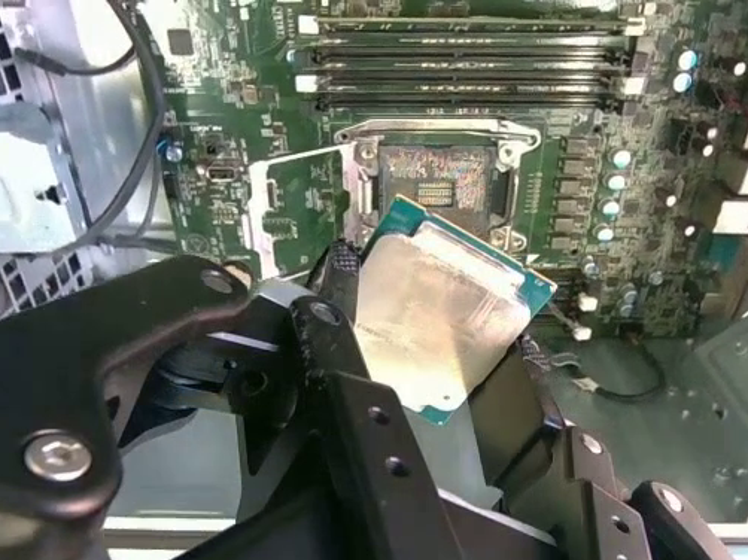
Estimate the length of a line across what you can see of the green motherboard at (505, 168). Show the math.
Real span: about 28.3 cm
Edge pixels: (164, 168), (714, 168)
Apparent span = 714 - 164 = 550 px
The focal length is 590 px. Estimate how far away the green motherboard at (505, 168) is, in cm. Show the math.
Distance = focal length * real span / apparent span = 590 * 28.3 / 550 = 30.4 cm
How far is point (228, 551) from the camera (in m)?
0.06
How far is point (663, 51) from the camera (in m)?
0.27
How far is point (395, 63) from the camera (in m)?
0.27
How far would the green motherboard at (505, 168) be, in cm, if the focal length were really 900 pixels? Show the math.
Distance = focal length * real span / apparent span = 900 * 28.3 / 550 = 46.3 cm
